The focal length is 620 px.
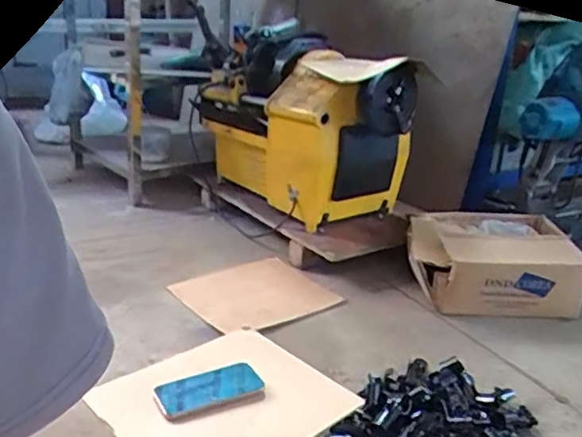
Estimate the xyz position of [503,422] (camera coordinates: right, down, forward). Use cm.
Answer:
(33.6, 32.1, 97.5)

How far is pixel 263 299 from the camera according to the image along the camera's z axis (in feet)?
5.047

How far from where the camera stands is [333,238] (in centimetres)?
167.8

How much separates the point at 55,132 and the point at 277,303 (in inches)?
49.71

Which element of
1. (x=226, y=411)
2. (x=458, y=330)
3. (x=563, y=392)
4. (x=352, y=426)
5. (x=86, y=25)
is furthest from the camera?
(x=86, y=25)

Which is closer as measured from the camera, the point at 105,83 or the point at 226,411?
the point at 226,411

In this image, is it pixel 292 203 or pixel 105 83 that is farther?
pixel 105 83

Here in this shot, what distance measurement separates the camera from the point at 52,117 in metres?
2.290

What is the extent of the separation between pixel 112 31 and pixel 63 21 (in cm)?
21.5

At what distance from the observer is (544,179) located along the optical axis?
175.6cm

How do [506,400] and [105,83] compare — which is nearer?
[506,400]

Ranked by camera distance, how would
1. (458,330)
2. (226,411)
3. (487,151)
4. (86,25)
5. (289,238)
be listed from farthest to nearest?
(86,25) > (487,151) > (289,238) > (458,330) > (226,411)

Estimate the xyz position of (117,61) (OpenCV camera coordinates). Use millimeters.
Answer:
(-631, -569, 2244)

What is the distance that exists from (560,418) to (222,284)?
92.2cm

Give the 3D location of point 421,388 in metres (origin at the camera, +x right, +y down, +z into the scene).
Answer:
(0.215, 0.280, 1.022)

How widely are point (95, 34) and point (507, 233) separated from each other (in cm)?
170.5

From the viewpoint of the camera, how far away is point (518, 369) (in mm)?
1191

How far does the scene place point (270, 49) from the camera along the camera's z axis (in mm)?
1766

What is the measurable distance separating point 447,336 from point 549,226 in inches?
18.14

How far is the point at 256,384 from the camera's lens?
90.2cm

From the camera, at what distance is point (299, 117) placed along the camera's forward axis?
1.531 m

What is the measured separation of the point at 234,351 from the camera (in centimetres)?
98.1

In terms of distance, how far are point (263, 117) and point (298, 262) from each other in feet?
1.390
